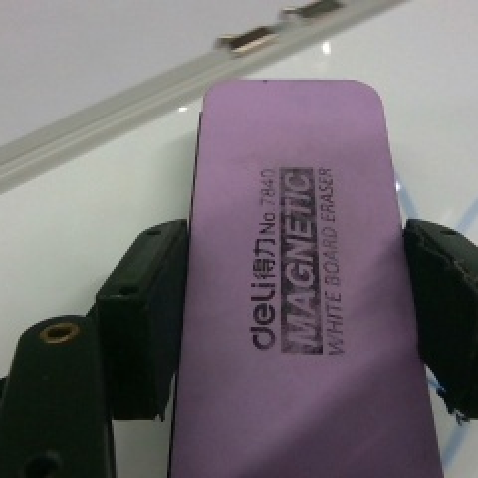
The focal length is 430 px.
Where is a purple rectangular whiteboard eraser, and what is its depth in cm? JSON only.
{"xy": [303, 403], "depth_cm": 7.7}
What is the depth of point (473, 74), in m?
0.164
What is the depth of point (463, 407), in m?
0.072
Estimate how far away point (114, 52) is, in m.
0.181
